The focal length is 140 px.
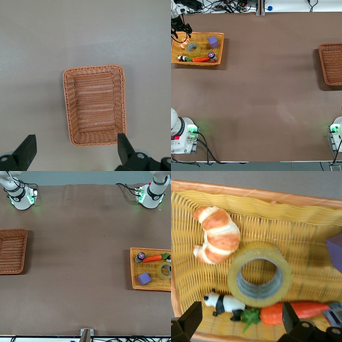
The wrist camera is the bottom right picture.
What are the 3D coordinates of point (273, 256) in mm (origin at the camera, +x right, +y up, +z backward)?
(26, 0, -219)

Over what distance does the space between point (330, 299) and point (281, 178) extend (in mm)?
262

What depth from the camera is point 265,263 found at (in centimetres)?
28.0

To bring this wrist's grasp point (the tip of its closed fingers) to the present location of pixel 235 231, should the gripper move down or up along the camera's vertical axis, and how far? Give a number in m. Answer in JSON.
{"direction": "up", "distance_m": 0.104}

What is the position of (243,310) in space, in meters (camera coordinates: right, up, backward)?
(-0.028, -0.115, -0.288)

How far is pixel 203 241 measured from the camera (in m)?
0.263

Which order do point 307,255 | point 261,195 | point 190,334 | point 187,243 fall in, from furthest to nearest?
1. point 307,255
2. point 187,243
3. point 261,195
4. point 190,334

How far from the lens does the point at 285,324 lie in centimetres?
13.8

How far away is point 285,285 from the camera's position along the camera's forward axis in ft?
0.789

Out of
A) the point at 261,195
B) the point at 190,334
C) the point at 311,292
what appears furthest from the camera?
the point at 311,292

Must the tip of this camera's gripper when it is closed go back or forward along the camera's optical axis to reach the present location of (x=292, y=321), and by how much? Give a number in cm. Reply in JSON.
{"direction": "back", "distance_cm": 4.7}

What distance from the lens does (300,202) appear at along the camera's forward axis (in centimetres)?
18.6

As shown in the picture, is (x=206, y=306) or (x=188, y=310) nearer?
(x=188, y=310)

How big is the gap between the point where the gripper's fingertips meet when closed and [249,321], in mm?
146

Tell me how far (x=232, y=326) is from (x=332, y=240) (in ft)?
0.842

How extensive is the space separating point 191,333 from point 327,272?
0.852ft

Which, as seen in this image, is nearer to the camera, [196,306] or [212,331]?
[196,306]

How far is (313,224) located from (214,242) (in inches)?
6.88

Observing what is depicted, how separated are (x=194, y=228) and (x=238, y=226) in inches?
3.19

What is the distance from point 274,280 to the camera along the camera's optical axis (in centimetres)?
27.4

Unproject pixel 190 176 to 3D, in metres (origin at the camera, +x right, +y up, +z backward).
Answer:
(-0.111, 0.134, -0.226)

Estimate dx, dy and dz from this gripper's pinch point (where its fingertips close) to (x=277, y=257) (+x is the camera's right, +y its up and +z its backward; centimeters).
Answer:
(5.0, 6.3, -5.8)

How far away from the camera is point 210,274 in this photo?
29.0 cm

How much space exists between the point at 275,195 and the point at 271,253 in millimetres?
84

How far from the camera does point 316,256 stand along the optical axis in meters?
0.271

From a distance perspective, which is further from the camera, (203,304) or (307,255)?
(203,304)

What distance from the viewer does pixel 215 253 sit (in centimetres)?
22.3
